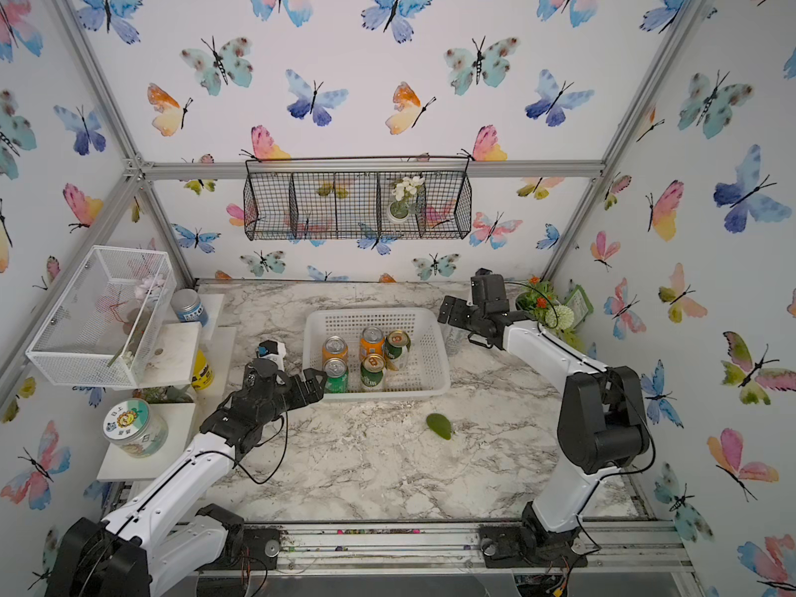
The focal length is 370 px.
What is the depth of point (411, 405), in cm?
96.0
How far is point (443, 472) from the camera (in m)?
0.853
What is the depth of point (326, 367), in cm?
89.4
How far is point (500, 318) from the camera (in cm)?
69.7
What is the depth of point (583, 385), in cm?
49.6
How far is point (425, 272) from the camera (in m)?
1.221
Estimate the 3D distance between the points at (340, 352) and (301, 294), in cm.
35.3
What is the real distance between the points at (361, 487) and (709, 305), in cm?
77.6
